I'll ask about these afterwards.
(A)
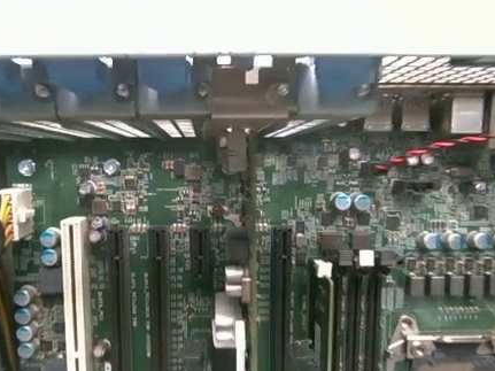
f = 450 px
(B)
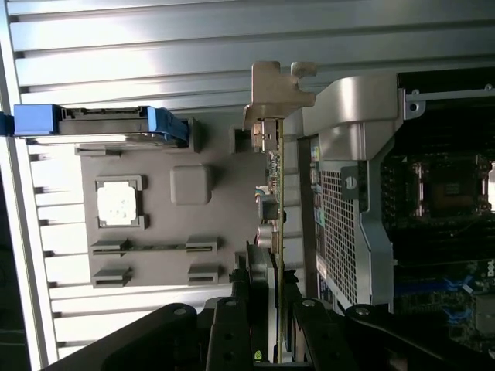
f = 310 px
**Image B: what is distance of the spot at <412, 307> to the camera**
372 mm

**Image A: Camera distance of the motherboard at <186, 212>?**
225 mm

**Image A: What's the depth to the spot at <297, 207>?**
230 mm

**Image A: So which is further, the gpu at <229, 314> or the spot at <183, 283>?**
The spot at <183, 283>

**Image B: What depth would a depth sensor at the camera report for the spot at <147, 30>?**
353 mm

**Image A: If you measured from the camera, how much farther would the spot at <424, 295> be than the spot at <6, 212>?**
47 mm

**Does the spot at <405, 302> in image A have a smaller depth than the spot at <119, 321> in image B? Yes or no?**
Yes

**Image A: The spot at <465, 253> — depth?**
239 mm

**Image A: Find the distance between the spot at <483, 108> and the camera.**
211 mm

